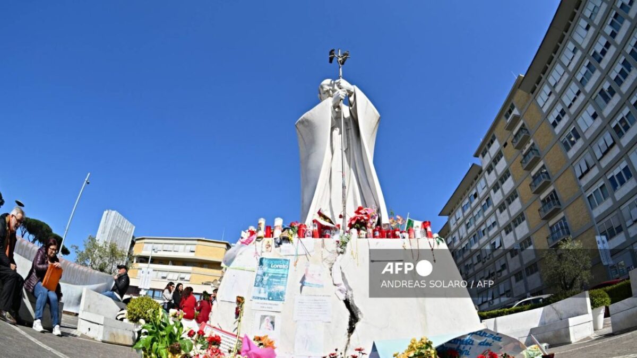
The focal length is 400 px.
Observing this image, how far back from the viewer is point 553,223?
34094mm

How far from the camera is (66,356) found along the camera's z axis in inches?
182

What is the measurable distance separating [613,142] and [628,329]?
23.1 meters

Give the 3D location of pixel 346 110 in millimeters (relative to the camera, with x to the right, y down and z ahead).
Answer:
(962, -2382, 13797)

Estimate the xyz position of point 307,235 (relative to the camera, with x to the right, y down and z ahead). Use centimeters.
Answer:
(-24, 125, 881)

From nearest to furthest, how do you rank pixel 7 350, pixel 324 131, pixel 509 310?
pixel 7 350 < pixel 324 131 < pixel 509 310

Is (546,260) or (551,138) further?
(551,138)

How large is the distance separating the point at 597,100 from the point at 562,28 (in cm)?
724

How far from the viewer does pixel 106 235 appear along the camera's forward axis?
52500mm

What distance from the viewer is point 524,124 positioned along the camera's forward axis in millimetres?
38719

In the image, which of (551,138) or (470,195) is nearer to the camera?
(551,138)

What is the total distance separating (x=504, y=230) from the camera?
42406mm

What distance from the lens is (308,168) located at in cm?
1329

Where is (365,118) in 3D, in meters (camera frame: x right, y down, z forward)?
(1.55, -2.01, 13.15)

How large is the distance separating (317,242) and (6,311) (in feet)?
17.0

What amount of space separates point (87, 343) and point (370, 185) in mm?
8071

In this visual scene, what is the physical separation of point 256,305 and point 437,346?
3443 millimetres

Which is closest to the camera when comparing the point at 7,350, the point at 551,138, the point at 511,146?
the point at 7,350

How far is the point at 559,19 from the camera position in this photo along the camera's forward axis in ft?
106

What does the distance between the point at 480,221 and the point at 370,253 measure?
44.3 meters

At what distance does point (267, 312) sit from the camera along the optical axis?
739 centimetres

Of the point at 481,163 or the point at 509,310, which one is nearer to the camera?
the point at 509,310

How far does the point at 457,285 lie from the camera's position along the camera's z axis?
301 inches
